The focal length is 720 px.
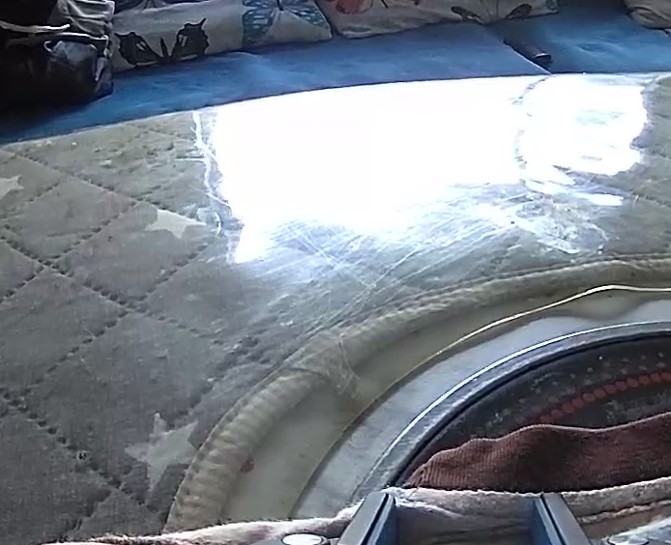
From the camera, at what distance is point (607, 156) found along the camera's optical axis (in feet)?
1.074

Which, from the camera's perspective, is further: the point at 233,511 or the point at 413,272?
the point at 413,272

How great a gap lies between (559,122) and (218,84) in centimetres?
105.3

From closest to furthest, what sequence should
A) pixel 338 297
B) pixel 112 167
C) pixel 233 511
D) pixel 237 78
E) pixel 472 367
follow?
pixel 233 511 → pixel 472 367 → pixel 338 297 → pixel 112 167 → pixel 237 78

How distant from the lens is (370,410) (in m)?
0.208

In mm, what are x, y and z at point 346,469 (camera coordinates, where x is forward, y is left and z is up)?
(191, -2, -53)

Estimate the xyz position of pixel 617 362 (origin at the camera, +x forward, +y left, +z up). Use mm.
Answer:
(216, -90, -29)

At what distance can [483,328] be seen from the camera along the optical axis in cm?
23.3

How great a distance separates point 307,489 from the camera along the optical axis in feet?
0.610

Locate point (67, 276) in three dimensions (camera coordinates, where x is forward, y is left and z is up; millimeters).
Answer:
(270, 107, 0)

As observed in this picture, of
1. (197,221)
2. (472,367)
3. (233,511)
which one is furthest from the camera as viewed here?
(197,221)

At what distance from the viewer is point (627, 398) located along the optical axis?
20.3 cm

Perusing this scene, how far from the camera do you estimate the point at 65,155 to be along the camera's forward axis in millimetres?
360

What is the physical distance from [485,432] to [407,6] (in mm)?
1536

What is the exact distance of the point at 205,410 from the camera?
0.207 m

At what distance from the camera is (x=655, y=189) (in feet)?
0.980

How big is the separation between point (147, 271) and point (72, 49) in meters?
1.156

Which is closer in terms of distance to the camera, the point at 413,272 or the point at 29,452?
the point at 29,452

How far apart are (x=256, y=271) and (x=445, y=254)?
0.229 ft

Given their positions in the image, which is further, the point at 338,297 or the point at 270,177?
the point at 270,177

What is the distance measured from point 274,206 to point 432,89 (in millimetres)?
147

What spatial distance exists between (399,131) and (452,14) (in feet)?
4.511

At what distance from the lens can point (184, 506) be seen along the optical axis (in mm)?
179
